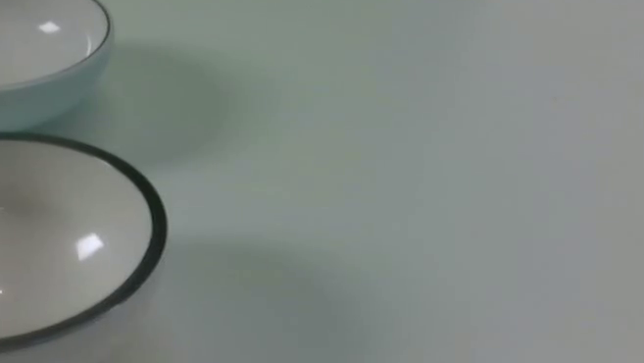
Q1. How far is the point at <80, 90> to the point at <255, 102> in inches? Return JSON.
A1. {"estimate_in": 3.8}

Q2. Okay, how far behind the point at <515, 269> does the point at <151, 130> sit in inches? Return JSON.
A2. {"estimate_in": 2.4}

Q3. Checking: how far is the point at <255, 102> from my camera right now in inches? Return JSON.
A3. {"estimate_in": 18.6}

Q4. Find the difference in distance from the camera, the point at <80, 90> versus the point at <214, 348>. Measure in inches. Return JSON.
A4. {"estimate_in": 3.7}

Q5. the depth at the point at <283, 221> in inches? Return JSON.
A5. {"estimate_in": 15.4}

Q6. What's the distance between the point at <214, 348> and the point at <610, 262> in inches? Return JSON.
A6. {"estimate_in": 7.0}

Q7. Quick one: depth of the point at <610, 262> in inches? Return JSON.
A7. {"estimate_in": 15.3}

